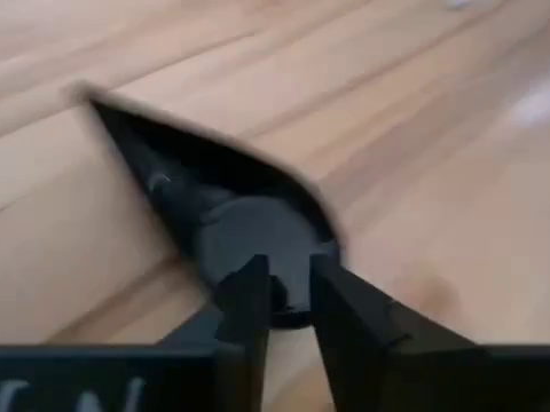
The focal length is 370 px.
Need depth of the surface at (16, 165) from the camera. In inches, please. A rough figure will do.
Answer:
I'd estimate 4 inches.
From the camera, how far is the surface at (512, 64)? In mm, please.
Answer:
I'd say 202 millimetres.
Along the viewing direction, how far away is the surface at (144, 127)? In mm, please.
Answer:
It's 124 millimetres away.
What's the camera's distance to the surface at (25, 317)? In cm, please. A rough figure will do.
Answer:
Maybe 10 centimetres.
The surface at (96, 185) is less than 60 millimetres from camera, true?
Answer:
no
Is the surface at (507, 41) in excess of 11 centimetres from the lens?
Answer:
yes
